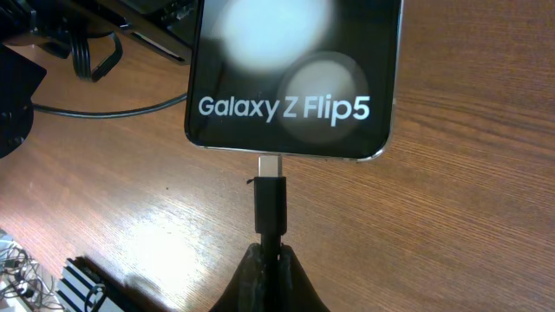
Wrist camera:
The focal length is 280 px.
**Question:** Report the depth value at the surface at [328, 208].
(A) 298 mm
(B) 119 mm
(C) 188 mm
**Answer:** (A)

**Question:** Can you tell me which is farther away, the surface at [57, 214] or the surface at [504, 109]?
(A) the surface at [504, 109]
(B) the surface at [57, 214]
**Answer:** (B)

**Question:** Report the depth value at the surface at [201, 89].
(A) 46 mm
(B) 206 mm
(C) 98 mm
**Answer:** (C)

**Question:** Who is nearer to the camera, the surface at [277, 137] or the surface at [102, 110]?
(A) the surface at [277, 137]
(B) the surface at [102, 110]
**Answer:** (A)

